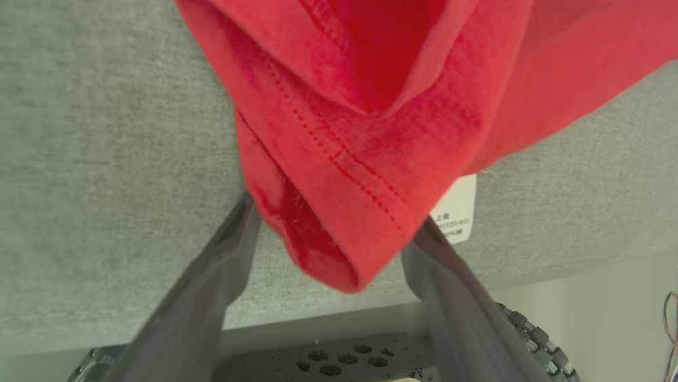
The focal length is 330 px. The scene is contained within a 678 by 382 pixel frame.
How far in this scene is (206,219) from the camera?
88 mm

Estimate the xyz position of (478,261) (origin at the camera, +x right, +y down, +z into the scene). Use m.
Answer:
(0.060, 0.030, 0.148)

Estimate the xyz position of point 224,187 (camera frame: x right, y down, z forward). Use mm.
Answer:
(-30, -1, 86)

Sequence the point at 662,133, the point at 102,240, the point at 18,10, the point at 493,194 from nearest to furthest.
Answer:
the point at 18,10 < the point at 102,240 < the point at 493,194 < the point at 662,133

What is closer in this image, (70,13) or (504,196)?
(70,13)

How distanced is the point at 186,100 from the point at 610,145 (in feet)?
0.621

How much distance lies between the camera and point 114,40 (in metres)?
0.063

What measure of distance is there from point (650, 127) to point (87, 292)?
0.825ft

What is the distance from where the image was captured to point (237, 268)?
7.9cm

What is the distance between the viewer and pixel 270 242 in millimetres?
100

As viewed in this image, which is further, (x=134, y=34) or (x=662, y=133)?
(x=662, y=133)

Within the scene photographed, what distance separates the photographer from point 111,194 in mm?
73

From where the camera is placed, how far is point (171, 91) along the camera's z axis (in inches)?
2.78

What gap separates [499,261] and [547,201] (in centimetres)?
3.5

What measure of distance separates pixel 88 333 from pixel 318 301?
6.7 cm

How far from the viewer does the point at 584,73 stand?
0.419 ft

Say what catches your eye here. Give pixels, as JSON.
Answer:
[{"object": "white care label", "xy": [455, 212]}]

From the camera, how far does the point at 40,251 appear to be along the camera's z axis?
0.071 m
